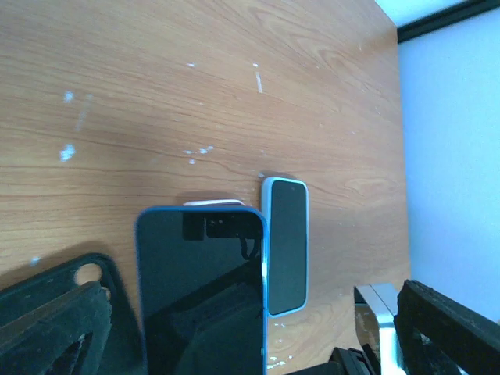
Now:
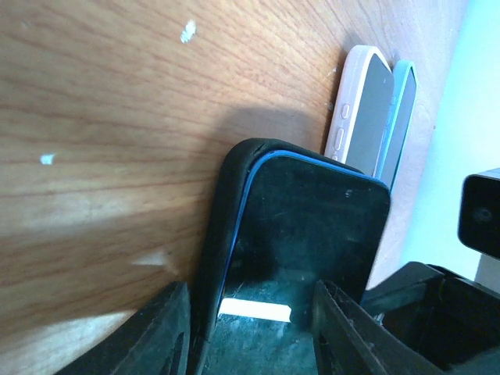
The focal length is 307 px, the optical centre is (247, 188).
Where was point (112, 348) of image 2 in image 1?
on the gripper
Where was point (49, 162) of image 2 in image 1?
out of view
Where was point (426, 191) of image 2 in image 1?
[420, 241]
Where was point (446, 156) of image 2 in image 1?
[428, 204]
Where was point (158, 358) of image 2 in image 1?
on the gripper
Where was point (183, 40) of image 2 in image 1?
[31, 266]
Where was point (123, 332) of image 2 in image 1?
on the gripper
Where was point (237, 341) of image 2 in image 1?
out of view
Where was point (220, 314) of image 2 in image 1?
out of view
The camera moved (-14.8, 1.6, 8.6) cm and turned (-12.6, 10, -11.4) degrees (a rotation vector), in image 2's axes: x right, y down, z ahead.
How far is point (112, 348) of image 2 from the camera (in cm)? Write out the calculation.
Same point in image 1: it moves with the camera, so can't triangulate
Depth ≈ 5.6 cm
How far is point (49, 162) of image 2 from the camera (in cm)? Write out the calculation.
Same point in image 1: out of view, so can't triangulate
Depth ≈ 5.7 cm
